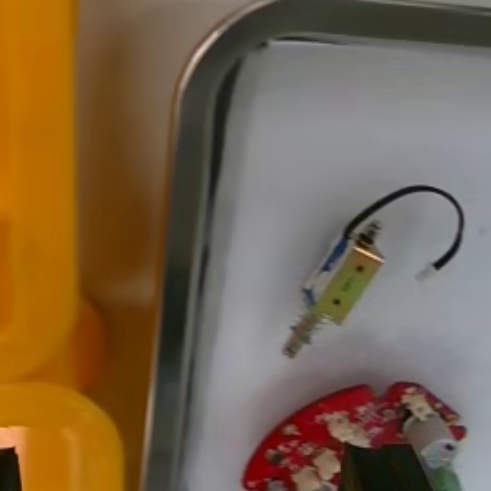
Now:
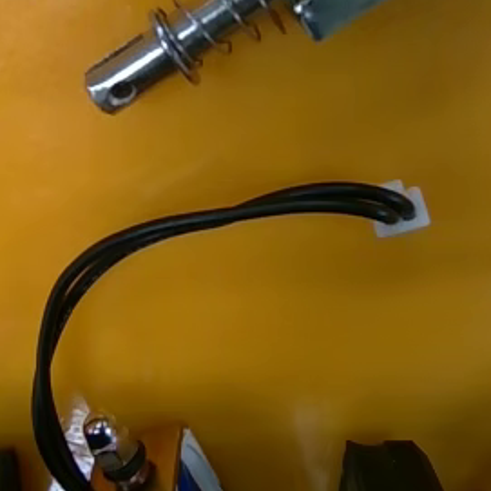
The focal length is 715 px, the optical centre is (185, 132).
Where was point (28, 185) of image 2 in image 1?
out of view
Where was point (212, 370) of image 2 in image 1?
out of view
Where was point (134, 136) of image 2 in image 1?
out of view
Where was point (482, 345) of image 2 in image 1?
out of view
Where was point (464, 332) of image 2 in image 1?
out of view
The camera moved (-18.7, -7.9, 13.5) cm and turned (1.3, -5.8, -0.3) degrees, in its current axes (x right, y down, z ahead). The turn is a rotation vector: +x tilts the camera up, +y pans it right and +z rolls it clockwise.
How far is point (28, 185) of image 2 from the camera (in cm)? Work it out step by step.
Match in image 1: out of view, so can't triangulate
Depth by eye ≈ 8.6 cm
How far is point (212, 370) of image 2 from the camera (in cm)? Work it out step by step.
Match in image 1: out of view, so can't triangulate
Depth by eye ≈ 9.4 cm
